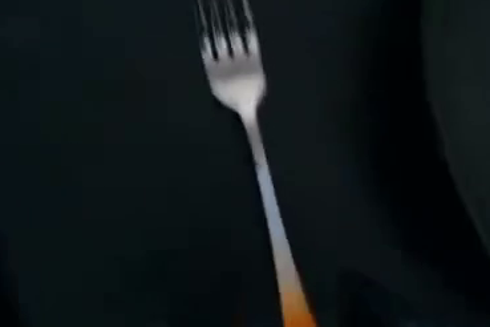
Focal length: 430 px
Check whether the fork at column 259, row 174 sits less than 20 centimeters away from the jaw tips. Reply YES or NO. YES
